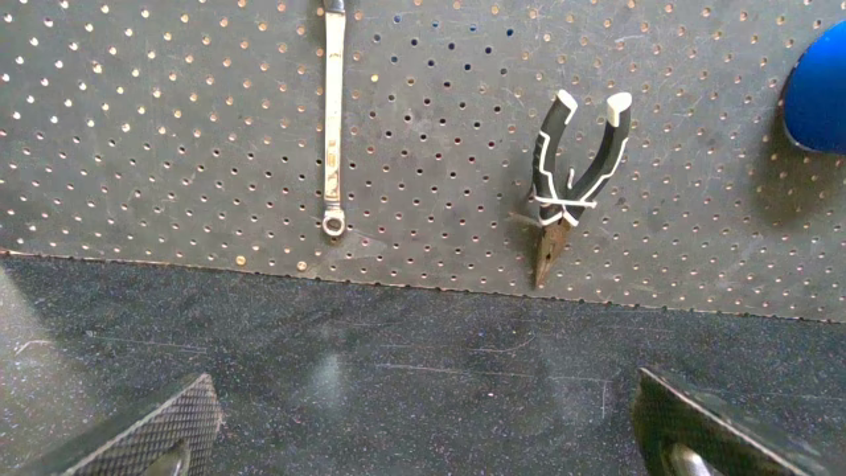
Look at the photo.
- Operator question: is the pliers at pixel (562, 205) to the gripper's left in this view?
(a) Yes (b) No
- (b) No
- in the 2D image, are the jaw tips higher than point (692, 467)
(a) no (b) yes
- (b) yes
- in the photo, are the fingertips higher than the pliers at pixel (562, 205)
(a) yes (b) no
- (b) no
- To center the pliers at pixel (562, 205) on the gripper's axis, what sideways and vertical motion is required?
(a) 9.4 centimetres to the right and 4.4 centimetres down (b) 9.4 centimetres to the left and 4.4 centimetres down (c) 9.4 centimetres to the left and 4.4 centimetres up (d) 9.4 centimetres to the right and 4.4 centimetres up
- (a) 9.4 centimetres to the right and 4.4 centimetres down
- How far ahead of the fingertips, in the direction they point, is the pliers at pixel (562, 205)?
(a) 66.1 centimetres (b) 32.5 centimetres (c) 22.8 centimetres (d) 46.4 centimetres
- (c) 22.8 centimetres
